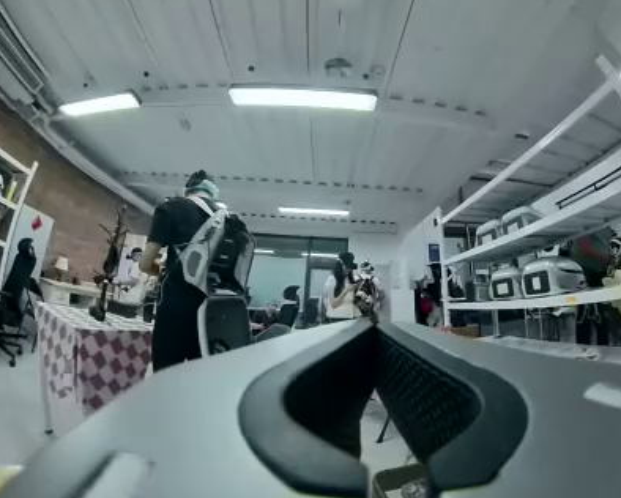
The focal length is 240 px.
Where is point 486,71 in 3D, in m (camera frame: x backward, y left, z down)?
(-1.276, -1.421, -1.468)

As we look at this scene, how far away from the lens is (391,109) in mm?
1817

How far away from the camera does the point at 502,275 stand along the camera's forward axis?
56.66 inches

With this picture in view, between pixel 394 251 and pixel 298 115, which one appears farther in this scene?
pixel 394 251

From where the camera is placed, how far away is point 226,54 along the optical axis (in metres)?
1.591

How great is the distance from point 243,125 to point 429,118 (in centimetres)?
203.6

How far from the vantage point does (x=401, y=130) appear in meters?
2.264

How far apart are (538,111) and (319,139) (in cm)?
253.5

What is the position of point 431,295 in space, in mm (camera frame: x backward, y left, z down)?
(-5037, -2707, 1160)

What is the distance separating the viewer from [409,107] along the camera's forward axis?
181.2cm

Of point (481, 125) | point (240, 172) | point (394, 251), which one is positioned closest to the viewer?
point (481, 125)

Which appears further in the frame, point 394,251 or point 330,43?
point 394,251

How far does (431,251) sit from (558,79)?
15.468 feet

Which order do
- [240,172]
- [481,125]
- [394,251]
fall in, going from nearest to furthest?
[481,125] → [240,172] → [394,251]

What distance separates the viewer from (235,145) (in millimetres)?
2951

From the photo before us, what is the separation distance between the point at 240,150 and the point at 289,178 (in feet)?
3.077

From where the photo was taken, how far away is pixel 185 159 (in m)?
3.424

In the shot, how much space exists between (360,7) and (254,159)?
8.122 ft

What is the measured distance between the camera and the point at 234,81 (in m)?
1.883

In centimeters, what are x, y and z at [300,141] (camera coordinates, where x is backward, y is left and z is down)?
(-271.0, 16.1, -129.1)

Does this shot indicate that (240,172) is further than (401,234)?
No

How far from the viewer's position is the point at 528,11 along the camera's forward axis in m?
0.661

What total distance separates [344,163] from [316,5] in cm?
208.6
